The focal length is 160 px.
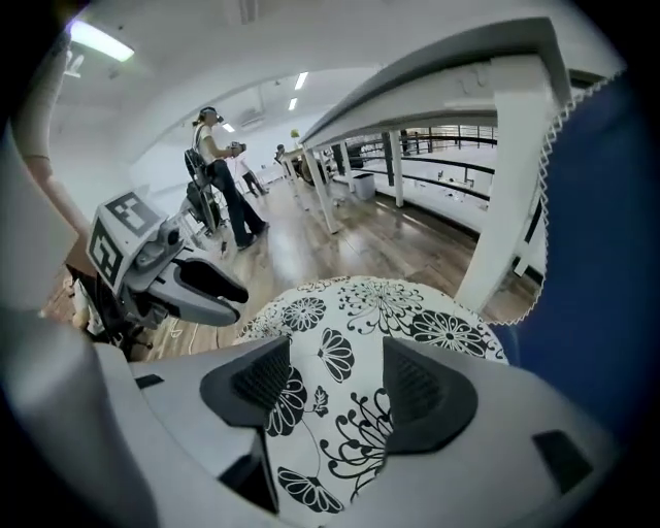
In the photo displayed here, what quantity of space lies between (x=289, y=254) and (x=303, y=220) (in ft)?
2.07

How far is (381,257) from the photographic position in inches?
37.58

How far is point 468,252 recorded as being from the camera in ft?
2.52

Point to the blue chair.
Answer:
(607, 258)

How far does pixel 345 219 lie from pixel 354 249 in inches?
19.81

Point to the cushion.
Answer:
(361, 308)

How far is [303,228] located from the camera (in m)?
1.57

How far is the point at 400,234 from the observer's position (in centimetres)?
106.5

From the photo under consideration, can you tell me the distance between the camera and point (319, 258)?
3.684 ft

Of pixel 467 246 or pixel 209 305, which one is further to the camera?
pixel 467 246

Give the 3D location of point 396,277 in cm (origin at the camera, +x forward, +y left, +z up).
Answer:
(80.5, -35.0, -8.3)

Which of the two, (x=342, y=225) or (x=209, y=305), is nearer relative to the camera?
(x=209, y=305)

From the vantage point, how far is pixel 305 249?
1.27m

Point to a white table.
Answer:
(516, 186)

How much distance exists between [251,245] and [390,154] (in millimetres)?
1836

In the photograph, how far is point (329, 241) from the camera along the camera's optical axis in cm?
124.6

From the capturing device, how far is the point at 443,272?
0.73 meters

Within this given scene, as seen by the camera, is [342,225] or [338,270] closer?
[338,270]

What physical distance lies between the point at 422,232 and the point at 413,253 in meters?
0.25

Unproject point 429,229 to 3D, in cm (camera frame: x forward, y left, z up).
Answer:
(102.3, -71.7, 24.4)
